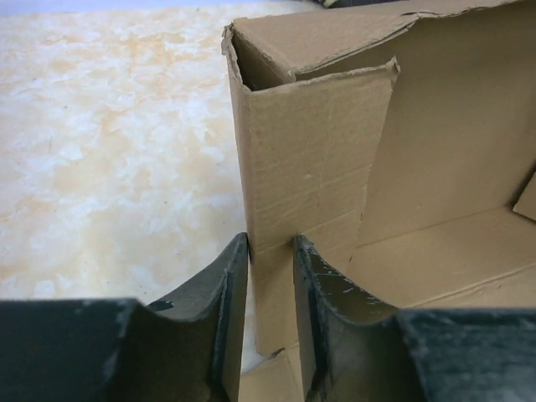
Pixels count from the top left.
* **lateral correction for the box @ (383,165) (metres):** 0.072 right
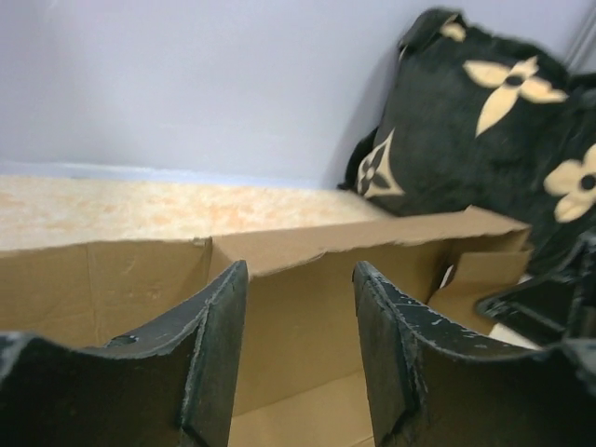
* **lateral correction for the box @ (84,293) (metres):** 0.120 left
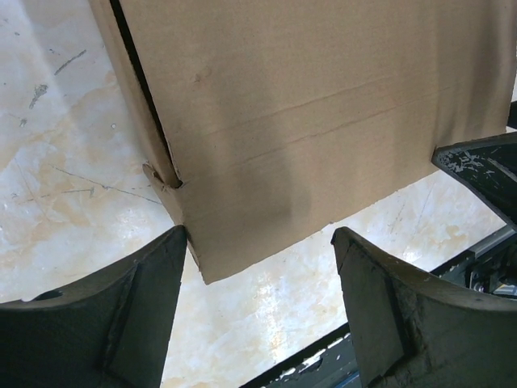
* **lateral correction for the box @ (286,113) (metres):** 0.010 right
